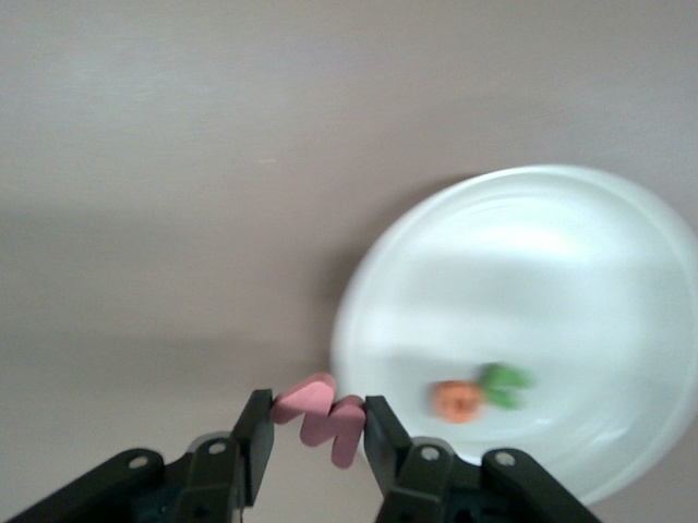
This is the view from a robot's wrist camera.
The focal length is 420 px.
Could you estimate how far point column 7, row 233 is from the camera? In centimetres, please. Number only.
22.8
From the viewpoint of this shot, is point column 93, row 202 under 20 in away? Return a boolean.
True
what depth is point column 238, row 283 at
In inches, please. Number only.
9.3
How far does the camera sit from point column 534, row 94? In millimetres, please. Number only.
221
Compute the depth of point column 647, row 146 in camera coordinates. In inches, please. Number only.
9.0
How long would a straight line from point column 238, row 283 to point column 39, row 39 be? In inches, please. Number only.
6.2
